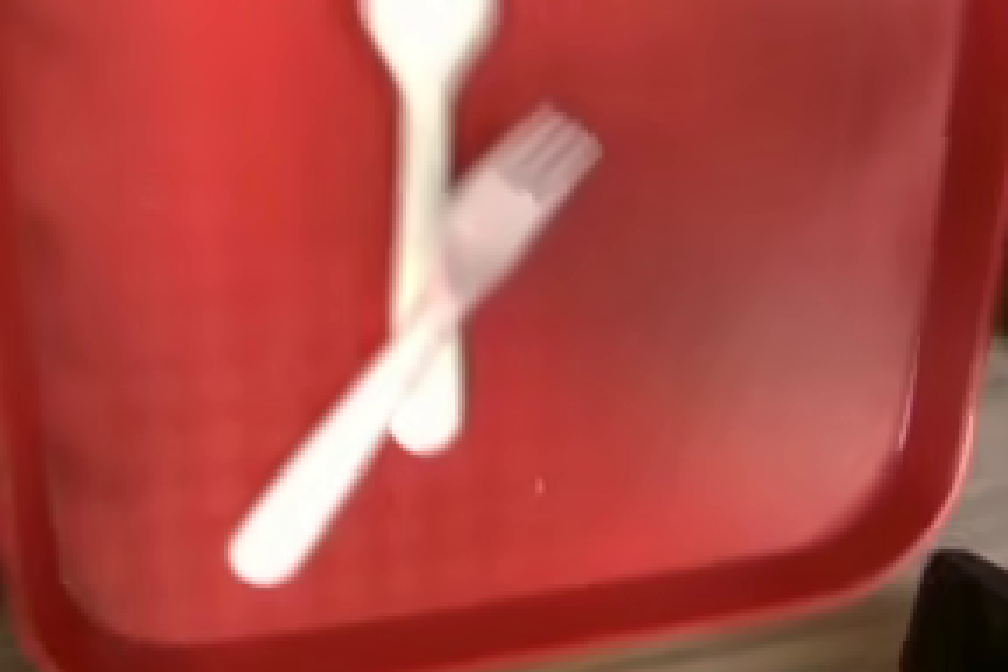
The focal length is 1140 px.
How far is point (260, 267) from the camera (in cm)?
30.6
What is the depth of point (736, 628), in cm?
38.2
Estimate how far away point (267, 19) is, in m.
0.287
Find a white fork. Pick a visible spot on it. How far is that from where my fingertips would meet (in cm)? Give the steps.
Where the fingertips would meet: pixel (353, 612), depth ≈ 9.5 cm
White fork: pixel (523, 176), depth ≈ 31.5 cm
Forward = object depth - fingertip depth = 31.5 - 9.5 = 22.0 cm
Right of the fingertips ≈ 4.5 cm
Down from the fingertips ≈ -4.3 cm
Straight-line distance = sqrt(forward^2 + right^2 + down^2) = sqrt(22.0^2 + 4.5^2 + (-4.3)^2) = 22.9 cm
